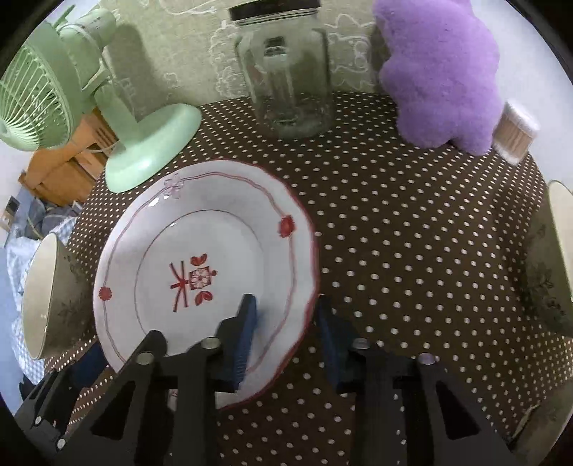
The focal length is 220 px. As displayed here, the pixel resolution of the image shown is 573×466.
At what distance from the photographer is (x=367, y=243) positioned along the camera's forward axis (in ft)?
0.454

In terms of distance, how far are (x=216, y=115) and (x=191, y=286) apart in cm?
22.7

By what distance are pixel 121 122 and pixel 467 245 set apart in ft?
1.259

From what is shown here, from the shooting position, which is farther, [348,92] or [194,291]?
[348,92]

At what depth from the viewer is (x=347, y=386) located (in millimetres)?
63

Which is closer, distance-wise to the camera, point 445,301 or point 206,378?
point 206,378

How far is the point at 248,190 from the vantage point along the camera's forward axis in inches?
5.47

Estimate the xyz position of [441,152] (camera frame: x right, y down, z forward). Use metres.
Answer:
(0.154, -0.091, 0.161)

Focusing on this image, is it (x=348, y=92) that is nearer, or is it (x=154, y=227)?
(x=154, y=227)

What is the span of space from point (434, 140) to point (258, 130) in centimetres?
17.7

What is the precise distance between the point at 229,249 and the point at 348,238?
0.080 meters

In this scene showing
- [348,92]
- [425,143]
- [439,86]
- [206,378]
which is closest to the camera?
[206,378]

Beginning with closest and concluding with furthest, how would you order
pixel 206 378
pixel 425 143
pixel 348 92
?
pixel 206 378 → pixel 425 143 → pixel 348 92

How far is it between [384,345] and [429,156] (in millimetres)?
170

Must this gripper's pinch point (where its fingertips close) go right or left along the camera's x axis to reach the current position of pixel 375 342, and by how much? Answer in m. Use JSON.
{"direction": "right", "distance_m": 0.051}

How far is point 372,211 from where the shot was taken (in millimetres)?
147

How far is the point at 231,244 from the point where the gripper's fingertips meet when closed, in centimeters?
5.5

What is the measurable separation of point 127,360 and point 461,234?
0.256m

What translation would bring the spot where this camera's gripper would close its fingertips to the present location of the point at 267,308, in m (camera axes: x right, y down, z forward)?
(-0.010, -0.004, -0.017)

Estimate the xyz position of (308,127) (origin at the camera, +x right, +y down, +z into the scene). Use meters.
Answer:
(0.020, -0.102, 0.170)

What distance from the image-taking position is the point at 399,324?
11.3 cm

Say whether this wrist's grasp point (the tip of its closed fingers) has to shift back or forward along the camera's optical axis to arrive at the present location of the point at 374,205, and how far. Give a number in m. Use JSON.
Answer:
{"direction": "forward", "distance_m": 0.020}

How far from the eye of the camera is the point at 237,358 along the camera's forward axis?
74 mm

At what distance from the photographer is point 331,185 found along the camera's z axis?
0.533 ft

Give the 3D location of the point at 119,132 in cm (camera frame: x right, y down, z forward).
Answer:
(-21.7, -14.8, 20.0)

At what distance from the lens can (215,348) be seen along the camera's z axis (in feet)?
0.241

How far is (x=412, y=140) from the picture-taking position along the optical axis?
16.3 centimetres
